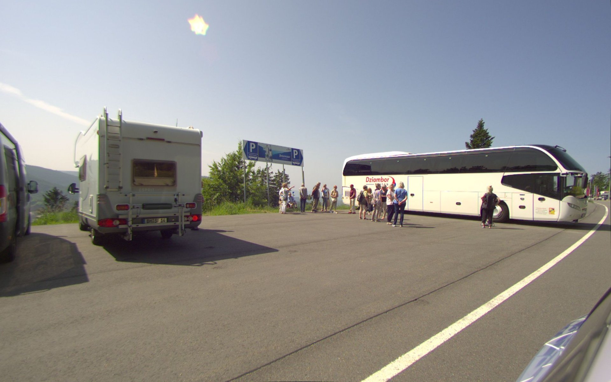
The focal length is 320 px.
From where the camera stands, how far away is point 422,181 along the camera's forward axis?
680 inches

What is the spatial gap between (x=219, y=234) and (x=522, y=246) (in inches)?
331

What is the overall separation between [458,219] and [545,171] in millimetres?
3840

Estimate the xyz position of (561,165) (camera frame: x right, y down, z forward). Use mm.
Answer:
(10251, -851, 12458)

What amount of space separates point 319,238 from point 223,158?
1397 centimetres

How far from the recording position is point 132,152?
6.96 meters

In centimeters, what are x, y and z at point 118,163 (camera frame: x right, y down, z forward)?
(-390, -50, 674)

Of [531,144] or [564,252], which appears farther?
[531,144]

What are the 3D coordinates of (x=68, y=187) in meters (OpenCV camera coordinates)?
(-7.65, 0.02, 10.38)

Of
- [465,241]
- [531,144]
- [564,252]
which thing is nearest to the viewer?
[564,252]

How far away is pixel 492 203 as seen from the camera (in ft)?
40.5

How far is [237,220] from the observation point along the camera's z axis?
45.4 feet

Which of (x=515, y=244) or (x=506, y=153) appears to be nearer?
(x=515, y=244)

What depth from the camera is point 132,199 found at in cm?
692

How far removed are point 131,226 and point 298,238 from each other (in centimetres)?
435

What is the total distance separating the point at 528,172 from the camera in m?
13.4

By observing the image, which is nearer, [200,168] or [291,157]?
[200,168]

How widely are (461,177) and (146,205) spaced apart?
47.0ft

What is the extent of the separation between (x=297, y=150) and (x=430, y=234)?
1435 centimetres

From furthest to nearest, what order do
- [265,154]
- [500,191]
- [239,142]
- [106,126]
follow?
[239,142] > [265,154] > [500,191] > [106,126]

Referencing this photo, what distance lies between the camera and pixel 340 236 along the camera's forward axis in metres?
9.64

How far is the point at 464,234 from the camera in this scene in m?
10.3

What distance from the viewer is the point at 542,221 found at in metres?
14.7
